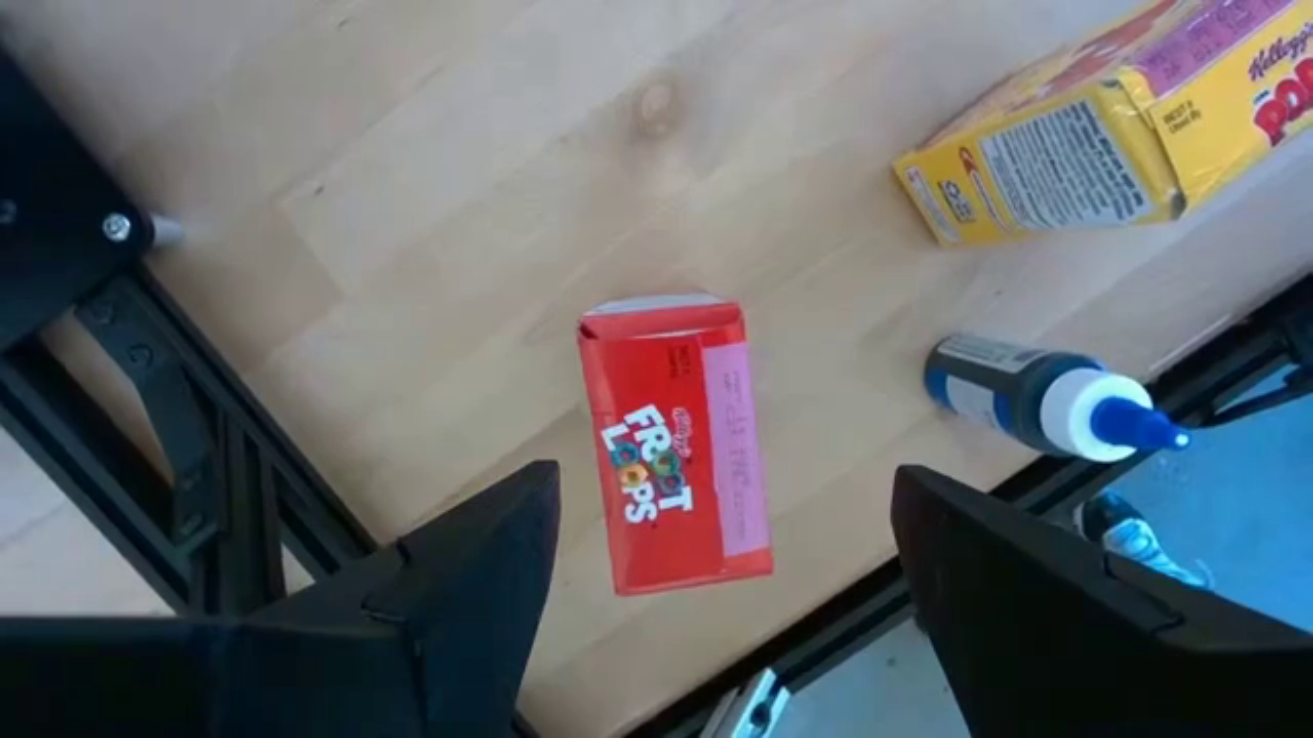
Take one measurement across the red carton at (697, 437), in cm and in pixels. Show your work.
Actual size ≈ 3.9 cm
Opposite edges: (597, 452), (753, 429)
Size in the image = √((753 - 597)² + (452 - 429)²) = 158 px
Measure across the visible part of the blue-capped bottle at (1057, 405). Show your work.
Actual size ≈ 3.3 cm
Opposite edges: (1049, 451), (1067, 352)
Size in the image = √((1067 - 1049)² + (451 - 352)²) = 101 px
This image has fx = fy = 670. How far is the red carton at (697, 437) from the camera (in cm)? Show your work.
Depth = focal length × actual size / size in the image = 670 × 3.9 / 158 = 16.5 cm
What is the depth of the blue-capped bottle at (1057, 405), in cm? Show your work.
Depth = focal length × actual size / size in the image = 670 × 3.3 / 101 = 21.9 cm
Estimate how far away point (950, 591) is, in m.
0.088
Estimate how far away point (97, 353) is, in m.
0.274
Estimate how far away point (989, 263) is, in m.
0.286
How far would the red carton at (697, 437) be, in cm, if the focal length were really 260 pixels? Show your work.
Depth = focal length × actual size / size in the image = 260 × 3.9 / 158 = 6.4 cm
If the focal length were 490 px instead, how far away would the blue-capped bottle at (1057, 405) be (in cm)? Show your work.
Depth = focal length × actual size / size in the image = 490 × 3.3 / 101 = 16.0 cm
